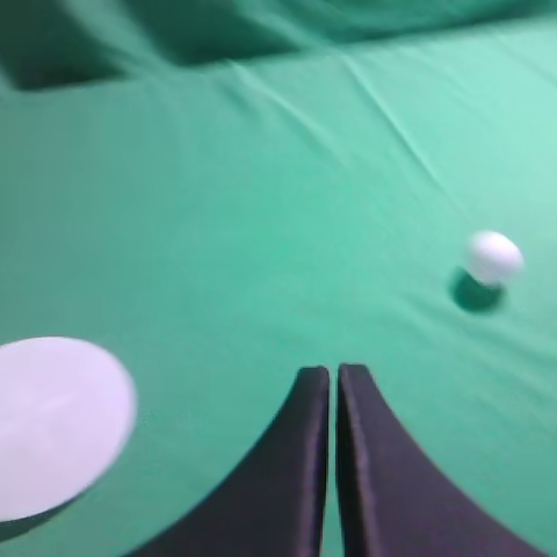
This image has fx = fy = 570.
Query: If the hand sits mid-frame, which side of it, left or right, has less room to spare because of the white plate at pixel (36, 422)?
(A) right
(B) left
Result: B
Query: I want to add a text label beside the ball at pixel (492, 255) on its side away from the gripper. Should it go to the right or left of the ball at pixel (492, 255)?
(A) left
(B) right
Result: B
